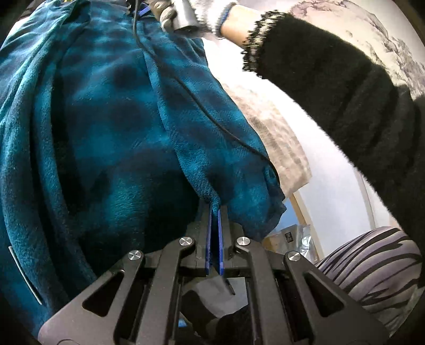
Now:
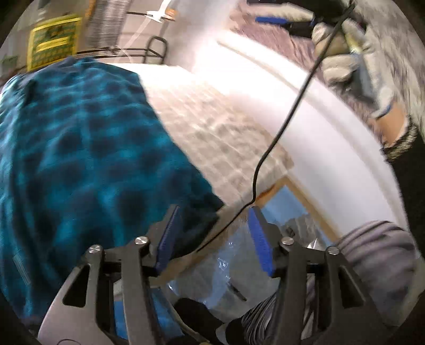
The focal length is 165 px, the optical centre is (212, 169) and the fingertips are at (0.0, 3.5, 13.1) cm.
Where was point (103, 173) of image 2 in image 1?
[181, 131]
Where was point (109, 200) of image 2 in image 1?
[195, 169]
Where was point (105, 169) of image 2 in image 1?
[183, 126]
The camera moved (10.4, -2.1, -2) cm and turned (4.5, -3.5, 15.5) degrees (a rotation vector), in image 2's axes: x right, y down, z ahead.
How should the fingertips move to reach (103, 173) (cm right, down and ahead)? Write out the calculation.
Same point in image 1: (181, 131)
Lens distortion: too large to triangulate
Depth ~ 16.4 cm
Right of the camera ~ -12.8 cm
Down from the camera ~ 0.5 cm
Offset = (right, down, depth) - fingertips = (-12.8, 0.5, 16.4) - (0.0, 3.5, 13.1) = (-12.8, -3.0, 3.3) cm
Between the fingers? no
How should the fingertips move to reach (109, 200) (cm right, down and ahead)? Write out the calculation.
Same point in image 1: (195, 169)
Lens distortion: too large to triangulate
Depth ~ 14.6 cm
Right of the camera ~ -10.7 cm
Down from the camera ~ 3.2 cm
Offset = (right, down, depth) - fingertips = (-10.7, 3.2, 14.6) - (0.0, 3.5, 13.1) = (-10.7, -0.3, 1.5) cm
Between the fingers? no
